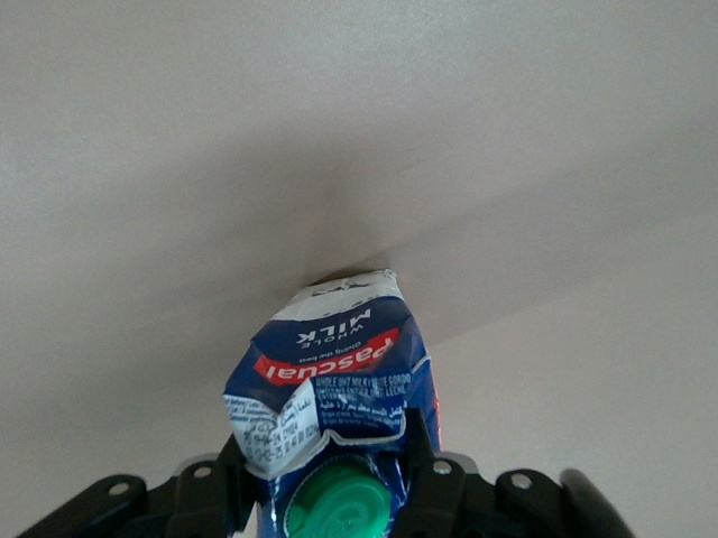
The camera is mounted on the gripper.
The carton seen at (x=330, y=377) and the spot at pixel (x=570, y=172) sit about 243 millimetres from each other.
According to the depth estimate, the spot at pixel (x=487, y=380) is 352 millimetres from the camera.
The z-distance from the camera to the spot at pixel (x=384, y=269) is 310 millimetres.
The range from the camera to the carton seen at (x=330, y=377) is 125 millimetres.
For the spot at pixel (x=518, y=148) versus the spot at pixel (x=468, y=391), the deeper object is the spot at pixel (x=468, y=391).
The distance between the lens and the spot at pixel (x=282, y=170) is 283 millimetres.
